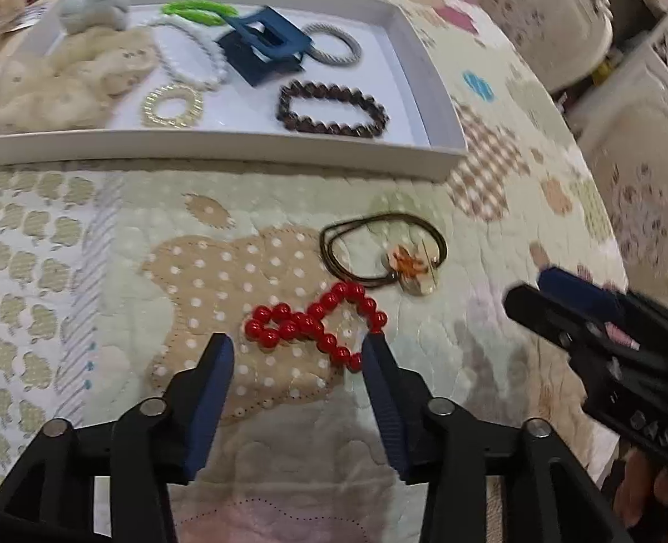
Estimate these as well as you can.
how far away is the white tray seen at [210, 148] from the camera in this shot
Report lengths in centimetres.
Around 17.0 cm
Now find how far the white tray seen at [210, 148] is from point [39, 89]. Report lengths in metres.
Around 0.122 m
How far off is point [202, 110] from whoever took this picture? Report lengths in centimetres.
Around 19.1 cm
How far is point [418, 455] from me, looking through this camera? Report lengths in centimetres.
Around 7.0 cm
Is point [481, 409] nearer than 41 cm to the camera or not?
Yes
